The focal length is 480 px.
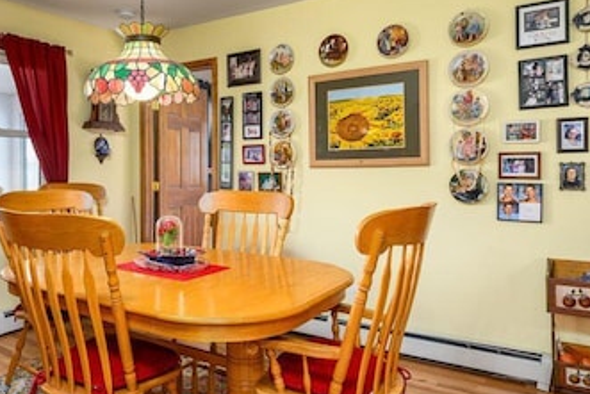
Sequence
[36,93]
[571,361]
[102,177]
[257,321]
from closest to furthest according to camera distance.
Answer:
[257,321], [571,361], [36,93], [102,177]

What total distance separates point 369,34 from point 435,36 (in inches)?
17.2

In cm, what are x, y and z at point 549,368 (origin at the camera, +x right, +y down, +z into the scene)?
(135, 92, 295)

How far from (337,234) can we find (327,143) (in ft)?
2.16

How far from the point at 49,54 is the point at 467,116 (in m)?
2.99

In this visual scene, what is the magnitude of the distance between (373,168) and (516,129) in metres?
0.87

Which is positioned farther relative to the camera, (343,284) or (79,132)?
(79,132)

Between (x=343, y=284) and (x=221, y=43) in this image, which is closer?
(x=343, y=284)

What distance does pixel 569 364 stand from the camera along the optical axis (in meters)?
2.80

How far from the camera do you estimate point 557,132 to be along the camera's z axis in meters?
2.94

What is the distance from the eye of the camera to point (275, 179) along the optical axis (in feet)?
12.2

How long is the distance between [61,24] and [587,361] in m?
4.13

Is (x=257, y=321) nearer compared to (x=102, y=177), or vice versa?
(x=257, y=321)

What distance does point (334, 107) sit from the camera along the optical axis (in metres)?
3.52

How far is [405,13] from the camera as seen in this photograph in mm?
3267

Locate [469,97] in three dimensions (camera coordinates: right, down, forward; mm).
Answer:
(1023, -611, 3090)

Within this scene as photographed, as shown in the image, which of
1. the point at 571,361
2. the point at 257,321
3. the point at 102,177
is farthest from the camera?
the point at 102,177

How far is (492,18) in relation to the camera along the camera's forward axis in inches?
120

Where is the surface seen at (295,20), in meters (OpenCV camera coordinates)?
(-0.02, -1.34, 3.63)

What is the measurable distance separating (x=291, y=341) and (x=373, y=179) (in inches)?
76.5

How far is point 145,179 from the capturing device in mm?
4252

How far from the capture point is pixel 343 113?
349cm

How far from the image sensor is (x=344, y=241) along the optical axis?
3562 mm
